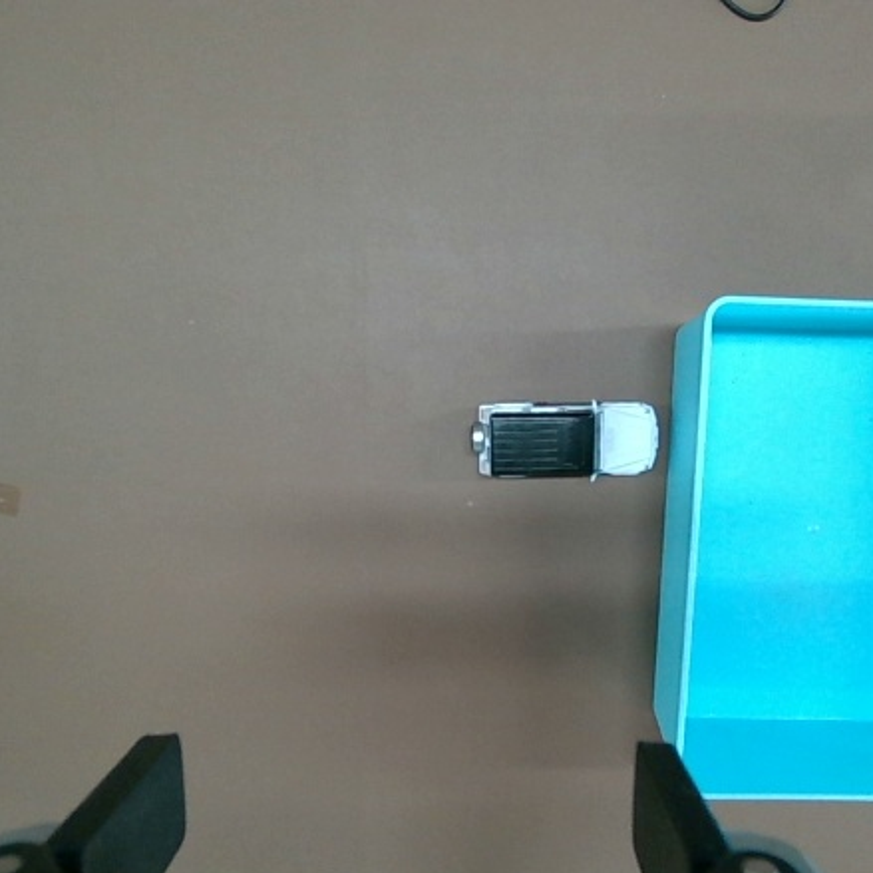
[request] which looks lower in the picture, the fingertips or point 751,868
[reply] Point 751,868.
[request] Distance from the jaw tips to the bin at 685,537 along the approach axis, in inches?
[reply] 12.9in.
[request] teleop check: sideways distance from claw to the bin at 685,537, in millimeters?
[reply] Right 154mm.
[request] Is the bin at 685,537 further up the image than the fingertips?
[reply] Yes.
